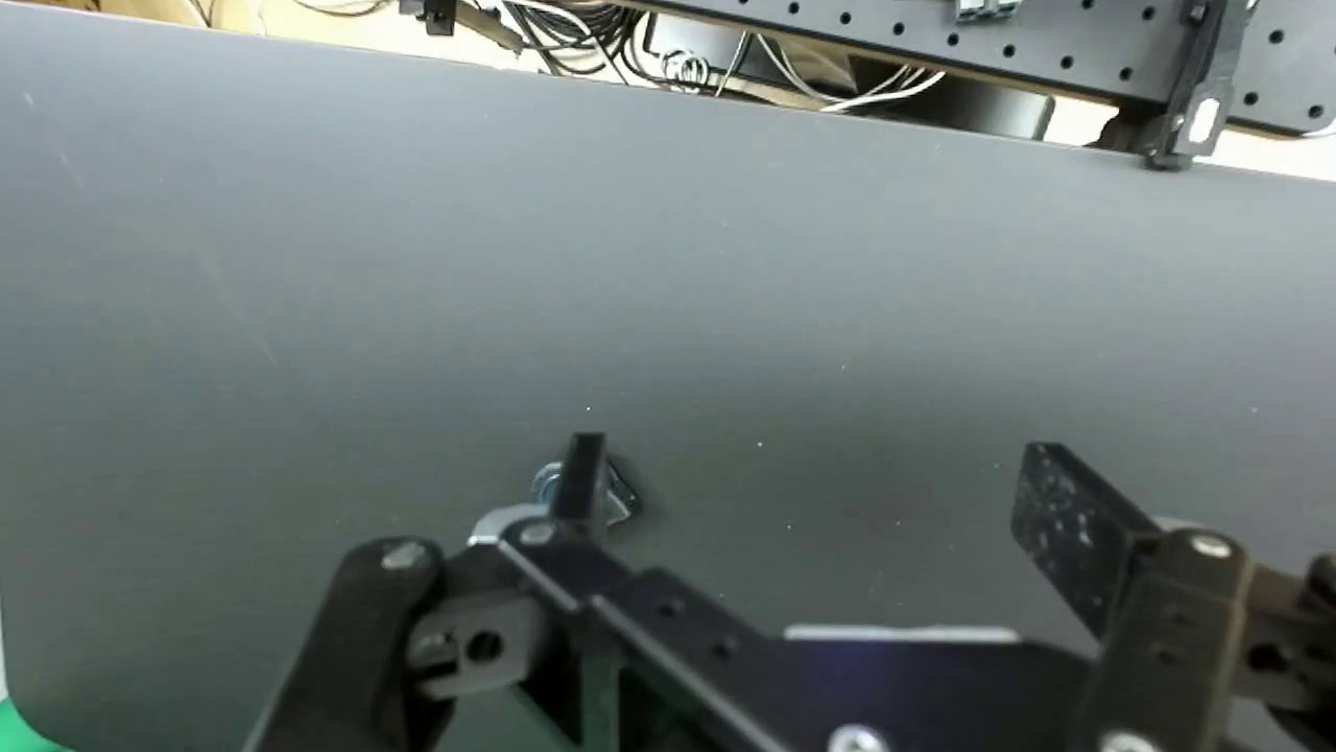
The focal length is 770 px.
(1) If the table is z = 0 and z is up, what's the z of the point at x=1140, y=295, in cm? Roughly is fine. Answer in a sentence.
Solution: Relative to the table, the height of the point at x=1140, y=295 is 0 cm.
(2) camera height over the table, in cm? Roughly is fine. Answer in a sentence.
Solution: The camera is 49 cm above the table.
